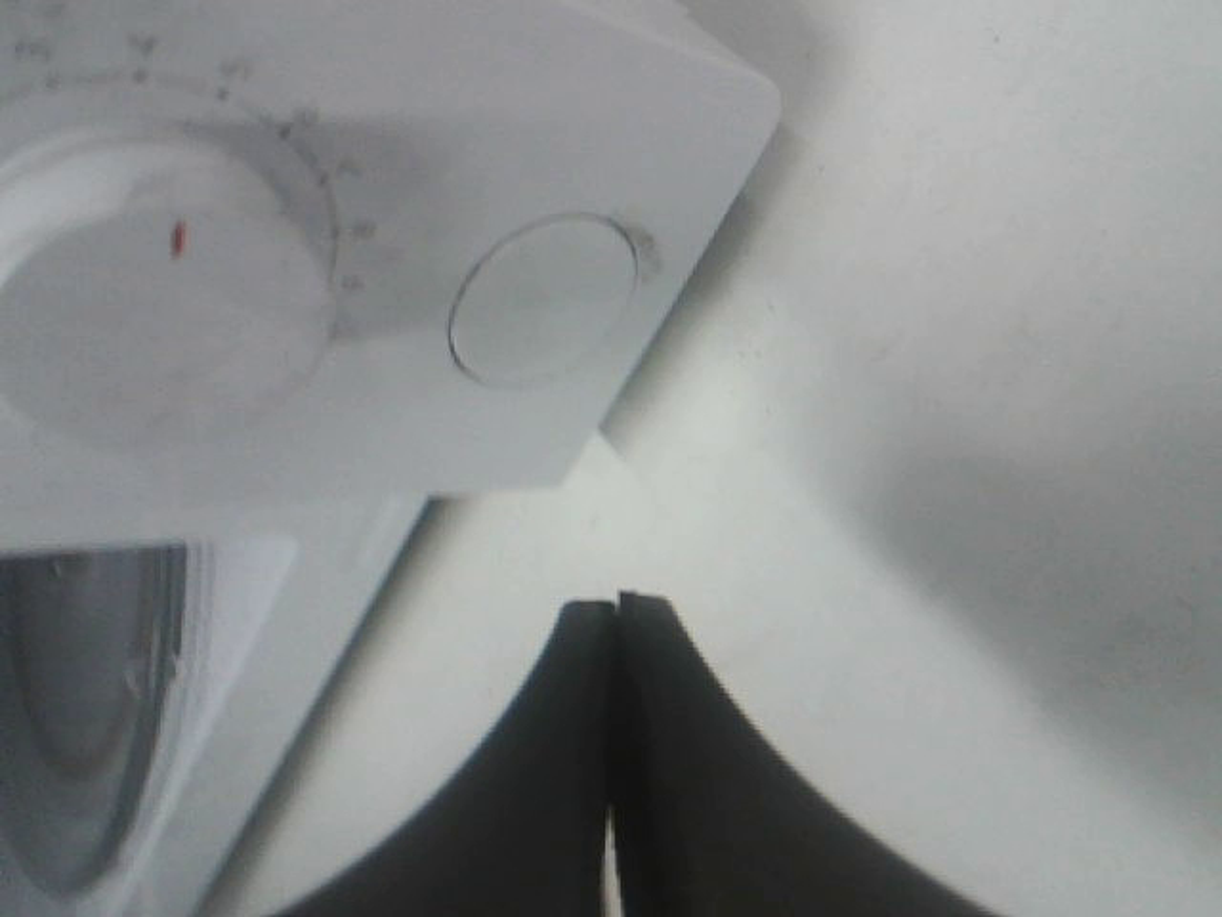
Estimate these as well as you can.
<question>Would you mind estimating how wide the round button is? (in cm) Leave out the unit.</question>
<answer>3.5</answer>
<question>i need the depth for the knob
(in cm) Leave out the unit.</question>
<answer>10.2</answer>
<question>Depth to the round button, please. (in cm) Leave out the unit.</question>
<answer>15.5</answer>
